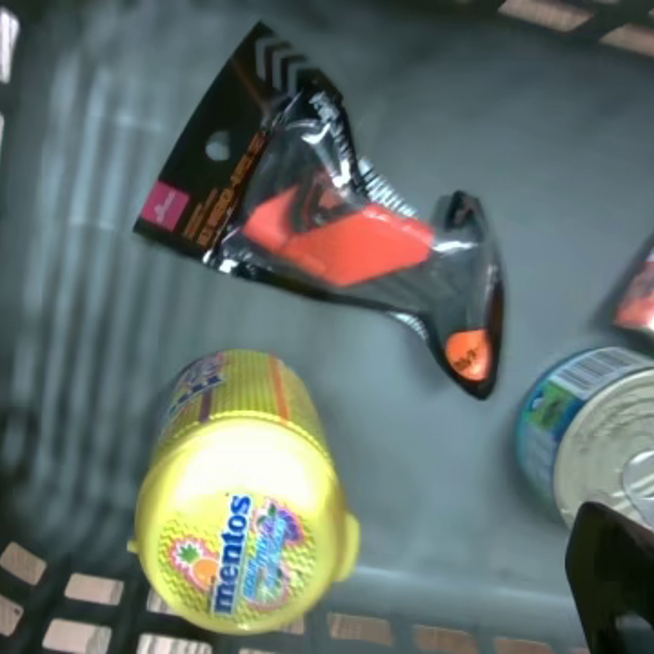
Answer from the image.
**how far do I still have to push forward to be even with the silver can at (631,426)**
10.5cm

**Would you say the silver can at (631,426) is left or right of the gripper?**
right

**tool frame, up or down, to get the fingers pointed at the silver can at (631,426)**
down

